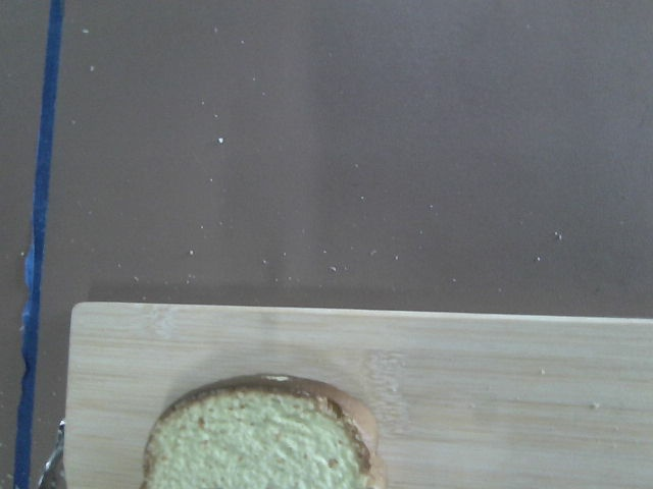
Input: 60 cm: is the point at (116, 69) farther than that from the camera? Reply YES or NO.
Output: NO.
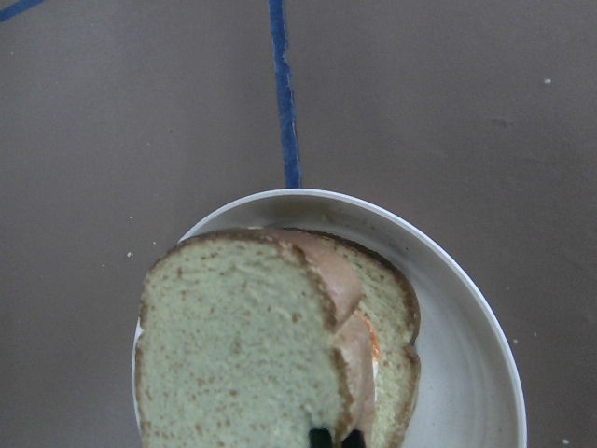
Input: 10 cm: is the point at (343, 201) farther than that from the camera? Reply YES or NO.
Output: YES.
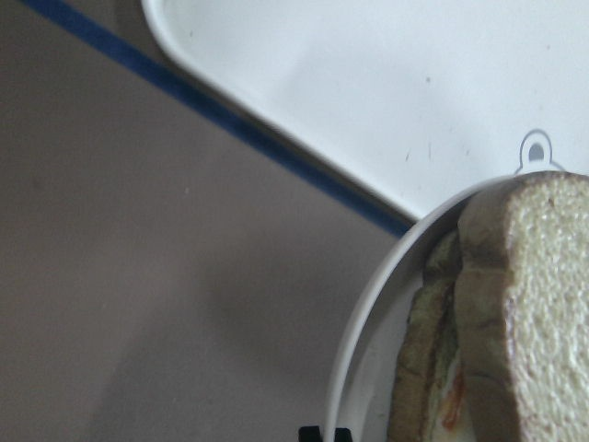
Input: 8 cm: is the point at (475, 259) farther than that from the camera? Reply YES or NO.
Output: YES.
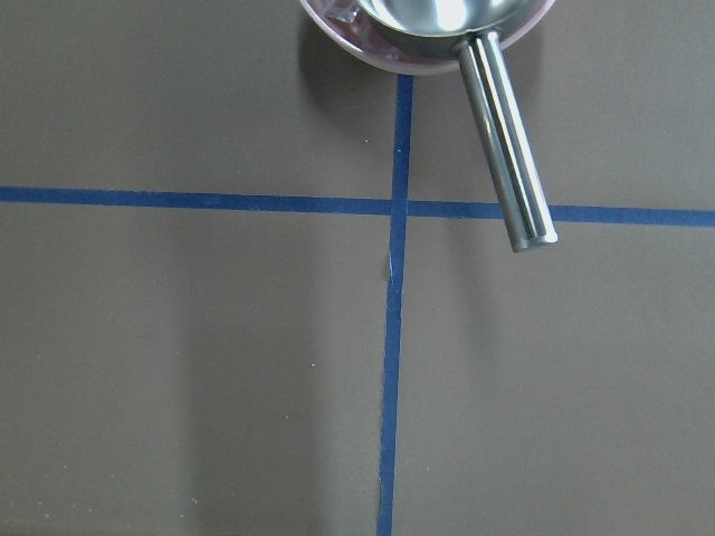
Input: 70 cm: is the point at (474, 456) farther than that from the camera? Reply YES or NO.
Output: NO.
